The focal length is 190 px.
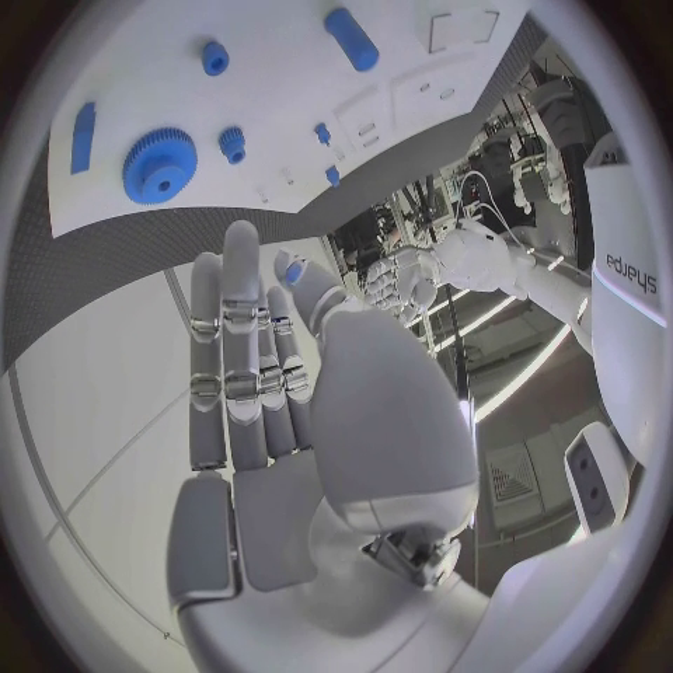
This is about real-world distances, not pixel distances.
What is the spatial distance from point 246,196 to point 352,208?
420mm

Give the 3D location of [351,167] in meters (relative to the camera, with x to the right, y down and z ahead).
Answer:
(0.037, -0.243, 0.286)

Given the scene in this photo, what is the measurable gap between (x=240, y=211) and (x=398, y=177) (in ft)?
1.441

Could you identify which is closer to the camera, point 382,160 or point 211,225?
point 211,225

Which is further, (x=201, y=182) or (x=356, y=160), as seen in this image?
(x=356, y=160)

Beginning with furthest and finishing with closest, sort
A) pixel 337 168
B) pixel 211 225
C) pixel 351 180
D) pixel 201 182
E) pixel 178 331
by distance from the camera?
pixel 178 331 → pixel 351 180 → pixel 337 168 → pixel 211 225 → pixel 201 182

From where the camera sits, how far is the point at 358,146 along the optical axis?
0.705ft

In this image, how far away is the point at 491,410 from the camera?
1.367m

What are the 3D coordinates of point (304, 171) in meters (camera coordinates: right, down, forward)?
(-0.037, -0.193, 0.235)

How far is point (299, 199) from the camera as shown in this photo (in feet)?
1.033

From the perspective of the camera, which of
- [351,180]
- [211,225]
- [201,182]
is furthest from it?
[351,180]

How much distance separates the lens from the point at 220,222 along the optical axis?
0.758 ft

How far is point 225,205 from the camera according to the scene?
0.201 metres

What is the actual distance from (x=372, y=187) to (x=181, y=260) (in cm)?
46.1

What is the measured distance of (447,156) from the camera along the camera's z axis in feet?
1.270

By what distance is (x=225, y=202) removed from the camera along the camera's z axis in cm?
19.6

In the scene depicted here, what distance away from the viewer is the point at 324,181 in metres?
0.294

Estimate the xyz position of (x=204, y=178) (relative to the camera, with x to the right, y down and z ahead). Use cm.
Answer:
(-12.6, -12.5, 13.7)

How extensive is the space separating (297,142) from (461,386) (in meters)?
0.786

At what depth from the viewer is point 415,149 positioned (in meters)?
0.301

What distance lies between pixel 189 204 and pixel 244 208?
95 mm

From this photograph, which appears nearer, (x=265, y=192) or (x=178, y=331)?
(x=265, y=192)

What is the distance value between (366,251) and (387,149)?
1.413 meters
